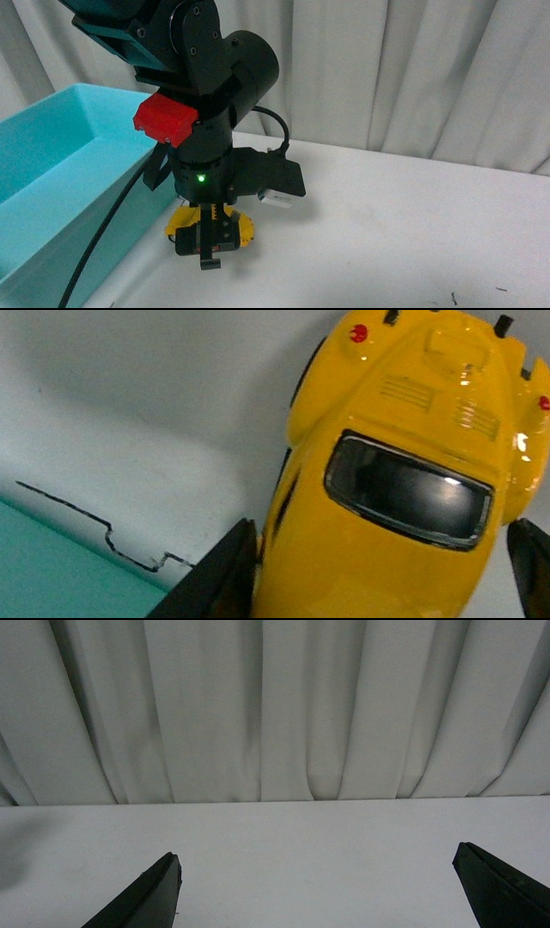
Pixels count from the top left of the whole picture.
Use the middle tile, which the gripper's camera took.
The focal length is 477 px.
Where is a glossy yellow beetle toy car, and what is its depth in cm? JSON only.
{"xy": [409, 510], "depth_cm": 7.4}
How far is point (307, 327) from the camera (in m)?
0.101
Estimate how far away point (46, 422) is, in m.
0.134
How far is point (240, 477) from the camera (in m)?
0.128
